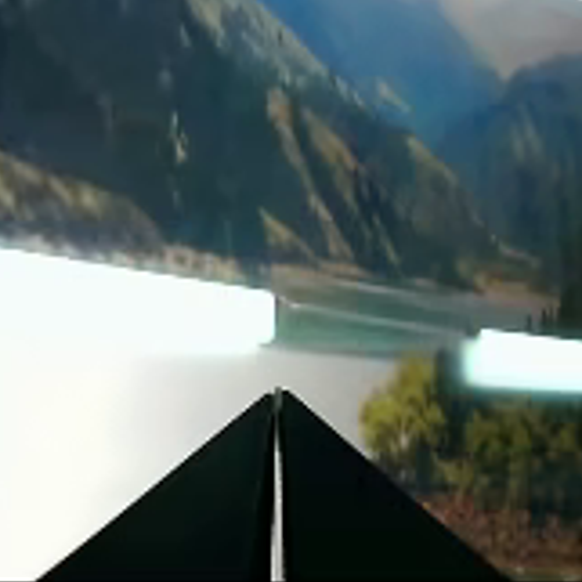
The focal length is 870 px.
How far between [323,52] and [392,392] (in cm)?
21.7

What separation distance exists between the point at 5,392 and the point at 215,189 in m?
0.15

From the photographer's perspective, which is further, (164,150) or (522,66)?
(522,66)

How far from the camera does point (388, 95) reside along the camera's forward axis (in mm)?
568

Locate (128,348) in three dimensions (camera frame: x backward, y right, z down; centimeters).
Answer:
(-45.4, -8.5, 3.0)

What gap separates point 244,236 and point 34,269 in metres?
0.12

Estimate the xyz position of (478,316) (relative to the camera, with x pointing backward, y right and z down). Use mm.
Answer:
(-604, 130, 18)

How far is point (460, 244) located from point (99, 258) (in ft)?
0.88

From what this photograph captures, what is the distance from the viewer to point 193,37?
48.3cm

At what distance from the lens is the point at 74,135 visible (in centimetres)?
43.3

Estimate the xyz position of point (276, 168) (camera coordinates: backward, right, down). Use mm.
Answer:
(-504, -8, -71)

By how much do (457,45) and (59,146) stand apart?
0.32 metres

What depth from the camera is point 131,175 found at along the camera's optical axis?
448 millimetres

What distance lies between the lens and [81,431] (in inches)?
17.21

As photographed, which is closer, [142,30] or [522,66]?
[142,30]

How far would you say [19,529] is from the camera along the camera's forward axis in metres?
0.41

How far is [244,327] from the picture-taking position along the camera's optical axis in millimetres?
482

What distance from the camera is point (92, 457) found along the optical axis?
0.44m

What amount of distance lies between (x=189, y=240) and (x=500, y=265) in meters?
0.26

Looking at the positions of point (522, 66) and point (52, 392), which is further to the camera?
point (522, 66)

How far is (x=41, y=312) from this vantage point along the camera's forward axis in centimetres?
41.4
